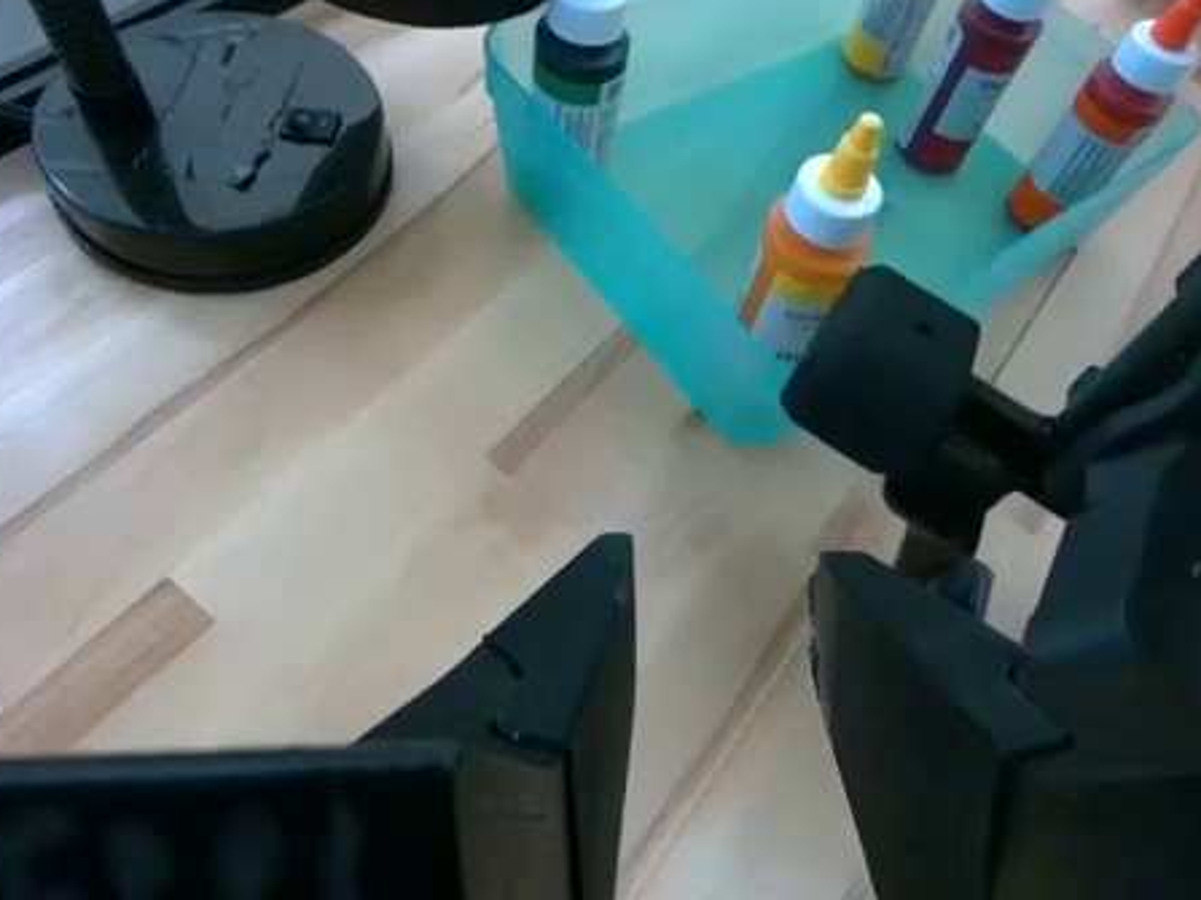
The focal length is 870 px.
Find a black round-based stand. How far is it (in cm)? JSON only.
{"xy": [221, 184], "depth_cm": 31.3}
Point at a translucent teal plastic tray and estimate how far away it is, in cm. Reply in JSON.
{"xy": [745, 98], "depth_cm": 42.2}
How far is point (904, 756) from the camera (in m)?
0.076
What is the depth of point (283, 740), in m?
0.251
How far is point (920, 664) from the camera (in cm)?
7.3
